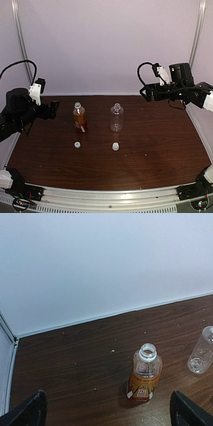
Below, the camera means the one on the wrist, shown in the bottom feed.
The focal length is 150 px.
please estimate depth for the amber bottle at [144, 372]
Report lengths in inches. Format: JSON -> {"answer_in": 10.0}
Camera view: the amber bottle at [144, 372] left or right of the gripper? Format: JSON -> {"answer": "right"}
